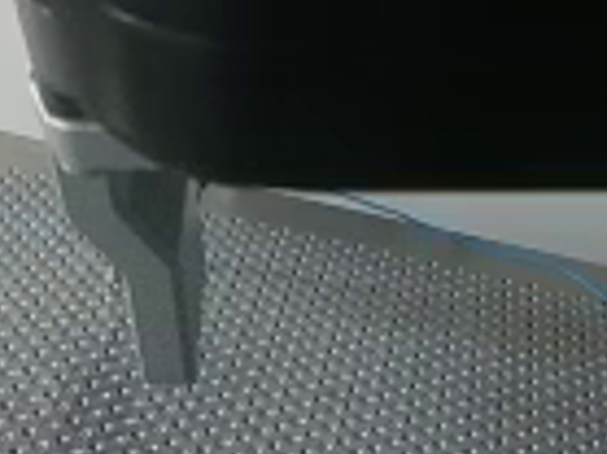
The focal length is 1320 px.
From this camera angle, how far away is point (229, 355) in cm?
87.3

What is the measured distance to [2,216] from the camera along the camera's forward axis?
0.99 meters

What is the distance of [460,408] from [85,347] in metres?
0.25

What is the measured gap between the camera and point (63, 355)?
0.84 m

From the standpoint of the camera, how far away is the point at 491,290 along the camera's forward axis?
3.342 feet

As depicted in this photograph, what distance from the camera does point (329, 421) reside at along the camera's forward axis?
828 mm

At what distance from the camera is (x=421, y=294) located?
3.249ft

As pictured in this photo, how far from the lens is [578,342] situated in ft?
3.18

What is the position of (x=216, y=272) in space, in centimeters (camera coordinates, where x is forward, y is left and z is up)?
(96.8, 6.4, -3.4)

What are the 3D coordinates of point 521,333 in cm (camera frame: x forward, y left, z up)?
(96.7, -16.0, -7.9)

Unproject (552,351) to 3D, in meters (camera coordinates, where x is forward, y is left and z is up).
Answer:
(0.949, -0.179, -0.090)

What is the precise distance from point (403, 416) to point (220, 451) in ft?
0.43

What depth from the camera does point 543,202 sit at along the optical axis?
1509 mm

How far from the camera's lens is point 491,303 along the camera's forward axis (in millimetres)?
1000
